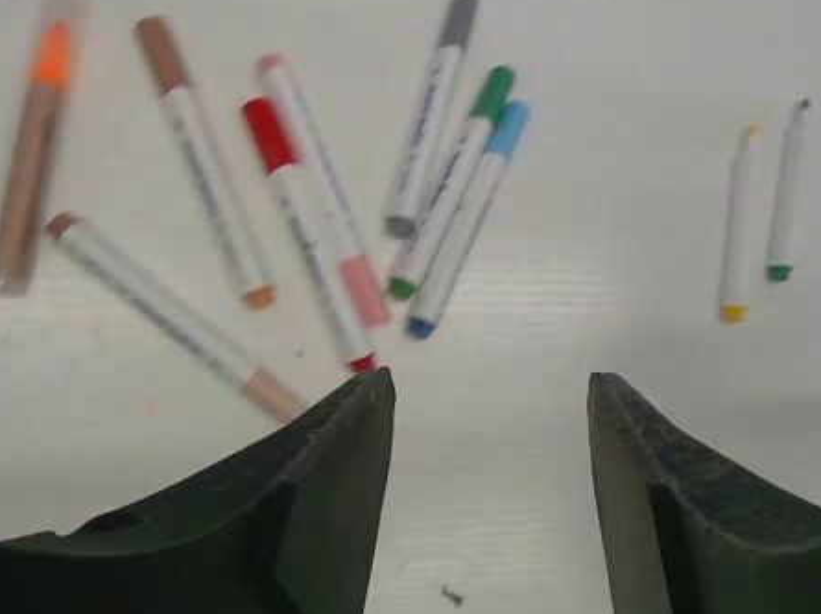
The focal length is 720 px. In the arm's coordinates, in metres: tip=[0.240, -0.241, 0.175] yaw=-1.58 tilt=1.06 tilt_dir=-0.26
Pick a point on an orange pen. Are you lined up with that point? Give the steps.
Orange pen: at (10, 262)
Spot straight below the gripper: (343, 394)
Gap right in the image ≈ -0.122 m
Gap up in the image ≈ 0.048 m
Image right, in the arm's axes = (cos(yaw), sin(yaw)) = (cos(-1.58), sin(-1.58)) = (-0.009, -1.000)
Image up, in the arm's axes = (-sin(yaw), cos(yaw)) = (1.000, -0.009)
Move = gap right × image right + gap up × image up = -0.122 × (-0.009, -1.000) + 0.048 × (1.000, -0.009) = (0.049, 0.122) m
New position = tip + move = (0.240, -0.241) + (0.049, 0.122) = (0.289, -0.119) m
Distance to move = √(0.049² + 0.122²) = 0.131 m
Lined up (within 0.02 m)? 0.131 ≥ 0.02, so no
